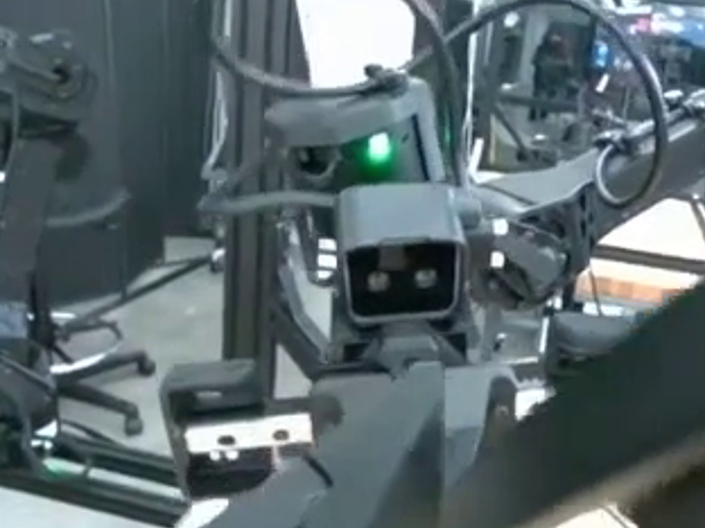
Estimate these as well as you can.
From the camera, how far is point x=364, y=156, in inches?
The depth is 13.1 in.

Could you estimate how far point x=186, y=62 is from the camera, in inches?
It's 136.2 in away.

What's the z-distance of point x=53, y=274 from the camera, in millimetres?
Maybe 2846 mm.

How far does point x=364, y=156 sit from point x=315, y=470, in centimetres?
Somewhere around 26.9 cm.

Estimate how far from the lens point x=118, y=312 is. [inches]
Around 123.7 in.

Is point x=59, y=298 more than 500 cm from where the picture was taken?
no

